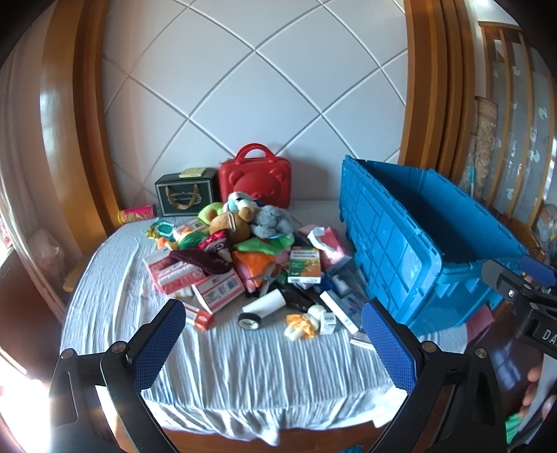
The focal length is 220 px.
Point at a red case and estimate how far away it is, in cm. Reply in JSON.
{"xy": [265, 178], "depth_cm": 83.2}
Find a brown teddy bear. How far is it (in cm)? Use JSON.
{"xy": [230, 221], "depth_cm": 58.5}
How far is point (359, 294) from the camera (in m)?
0.567
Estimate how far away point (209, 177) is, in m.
0.856
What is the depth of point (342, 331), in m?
0.483
